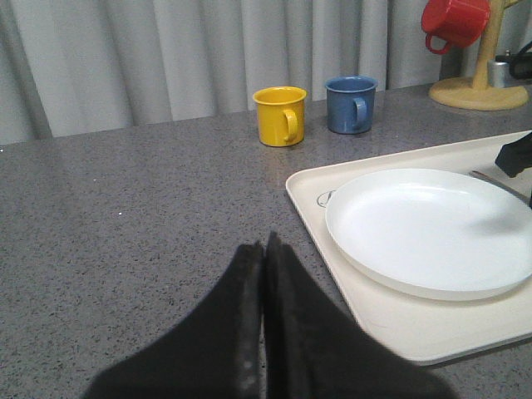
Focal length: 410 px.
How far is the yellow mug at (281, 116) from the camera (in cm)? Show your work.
True size ≈ 6.8 cm
Opposite edges: (257, 116), (303, 116)
Apparent size = 303 - 257 = 46 px
Depth = focal length · true size / apparent size = 410 · 6.8 / 46 = 60.6 cm
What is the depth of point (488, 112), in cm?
65.1
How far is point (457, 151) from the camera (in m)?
0.533
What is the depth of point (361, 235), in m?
0.395
